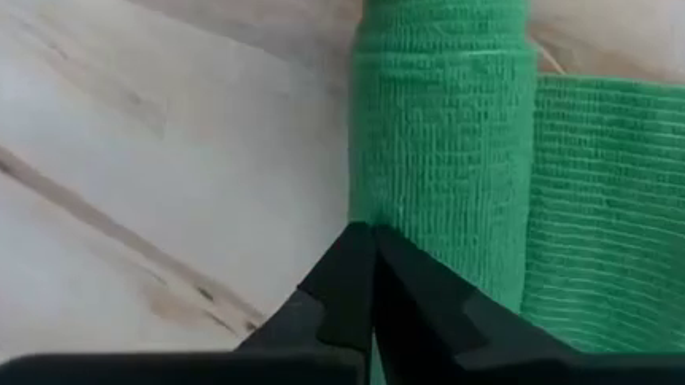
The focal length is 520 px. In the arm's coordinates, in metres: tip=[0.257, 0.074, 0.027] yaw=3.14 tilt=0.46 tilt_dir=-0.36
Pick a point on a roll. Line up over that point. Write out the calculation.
Roll: pixel (442, 139)
Where the gripper would land: (421, 197)
Error right in the image ≈ 0.013 m
Error up in the image ≈ 0.023 m
Image right, in the arm's axes = (cos(yaw), sin(yaw)) = (cos(3.14), sin(3.14)) = (-1.000, 0.002)
Image up, in the arm's axes = (-sin(yaw), cos(yaw)) = (-0.002, -1.000)
Move = error right × image right + error up × image up = 0.013 × (-1.000, 0.002) + 0.023 × (-0.002, -1.000) = (-0.013, -0.023) m
New position = tip + move = (0.257, 0.074) + (-0.013, -0.023) = (0.244, 0.051) m
Length of the move = √((-0.013)² + (-0.023)²) = 0.026 m
Already lined up (within 0.02 m)? 0.026 ≥ 0.02, so no
